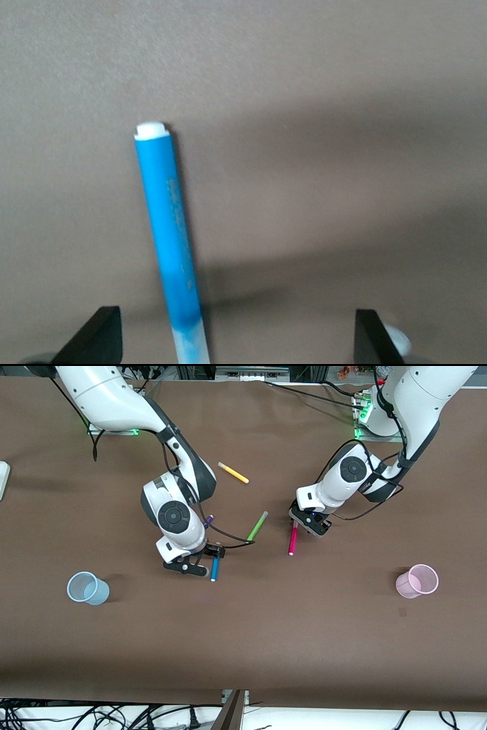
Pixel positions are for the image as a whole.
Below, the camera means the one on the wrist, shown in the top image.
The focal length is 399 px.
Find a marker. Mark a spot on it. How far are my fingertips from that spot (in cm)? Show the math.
Where the fingertips would meet: at (242, 318), depth ≈ 16.4 cm
Marker: at (171, 255), depth ≈ 18.4 cm
Forward = object depth - fingertip depth = 18.4 - 16.4 = 2.0 cm
Right of the fingertips ≈ -3.4 cm
Down from the fingertips ≈ -2.2 cm
Straight-line distance = √(forward² + right² + down²) = √(2.0² + (-3.4)² + (-2.2)²) = 4.5 cm
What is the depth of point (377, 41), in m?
0.172
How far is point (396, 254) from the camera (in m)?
0.192
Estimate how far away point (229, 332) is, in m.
0.203
